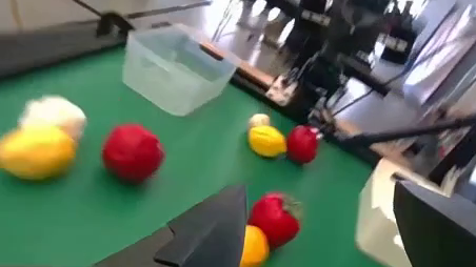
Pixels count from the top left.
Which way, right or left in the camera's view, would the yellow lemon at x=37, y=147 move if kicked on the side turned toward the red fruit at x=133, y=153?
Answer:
Left
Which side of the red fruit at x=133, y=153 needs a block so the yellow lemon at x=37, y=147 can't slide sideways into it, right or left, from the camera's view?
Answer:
Left
